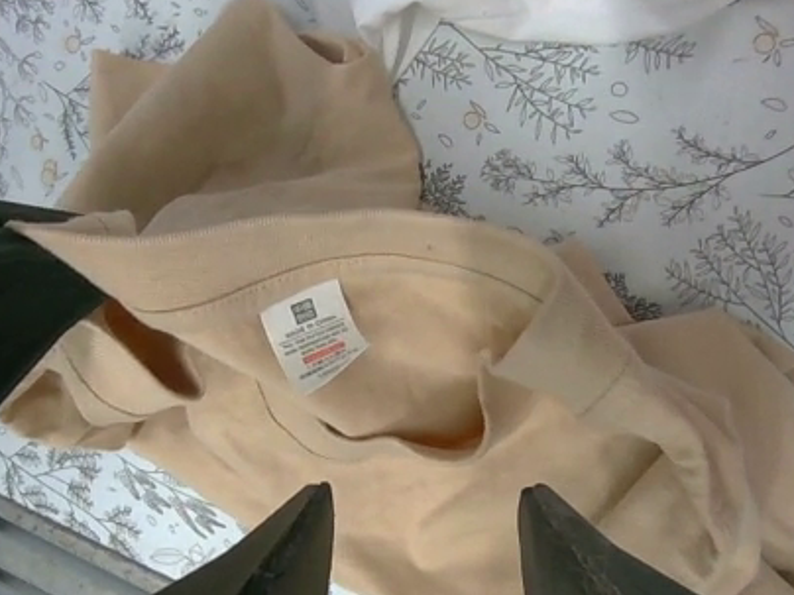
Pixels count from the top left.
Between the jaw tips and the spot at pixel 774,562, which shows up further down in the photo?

In the photo, the spot at pixel 774,562 appears further down.

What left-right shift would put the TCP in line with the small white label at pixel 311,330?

33 millimetres left to line up with the small white label at pixel 311,330.

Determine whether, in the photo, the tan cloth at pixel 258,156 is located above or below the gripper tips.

In the photo, the tan cloth at pixel 258,156 is above the gripper tips.

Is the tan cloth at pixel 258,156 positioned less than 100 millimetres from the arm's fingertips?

No

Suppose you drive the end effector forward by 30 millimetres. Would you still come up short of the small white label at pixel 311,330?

Yes

